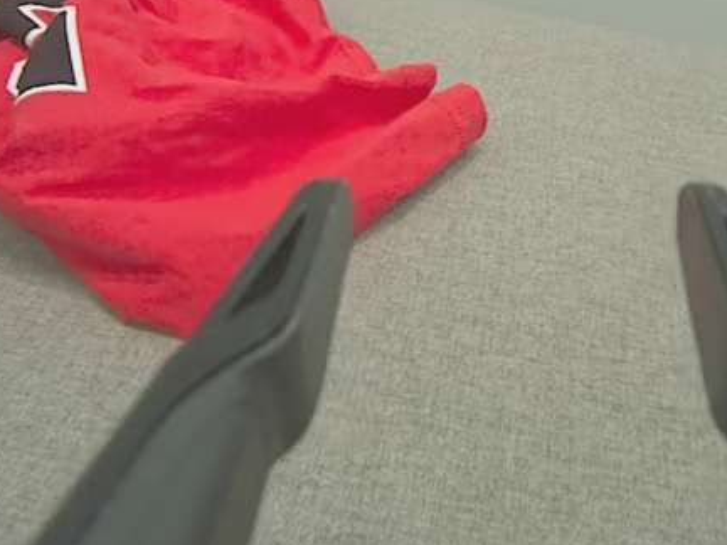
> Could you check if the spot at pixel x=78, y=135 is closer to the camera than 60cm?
Yes.
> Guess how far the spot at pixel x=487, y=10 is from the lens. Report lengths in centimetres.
Roughly 44.9cm.
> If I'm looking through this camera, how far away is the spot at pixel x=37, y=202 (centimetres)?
Roughly 25.1cm.
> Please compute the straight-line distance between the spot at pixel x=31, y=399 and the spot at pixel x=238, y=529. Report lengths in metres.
Roughly 0.178m.
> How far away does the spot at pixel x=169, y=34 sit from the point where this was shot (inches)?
Roughly 12.5in.
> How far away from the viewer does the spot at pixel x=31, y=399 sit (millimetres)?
Roughly 239mm.
